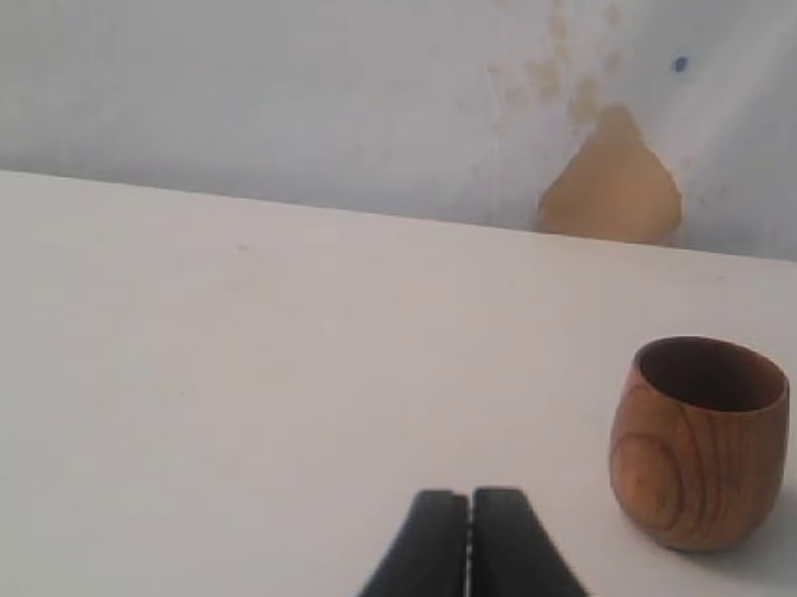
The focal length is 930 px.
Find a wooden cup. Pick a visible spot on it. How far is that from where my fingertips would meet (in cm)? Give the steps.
Where the fingertips would meet: at (468, 540), depth ≈ 12.0 cm
Wooden cup: at (703, 410), depth ≈ 37.1 cm
Ahead = object depth - fingertip depth = 37.1 - 12.0 = 25.1 cm
Right of the fingertips ≈ 9.7 cm
Down from the fingertips ≈ 1.5 cm
Straight-line distance = √(ahead² + right² + down²) = √(25.1² + 9.7² + 1.5²) = 27.0 cm
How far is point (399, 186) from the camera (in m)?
0.777
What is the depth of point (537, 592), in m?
0.088
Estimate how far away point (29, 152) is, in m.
0.821
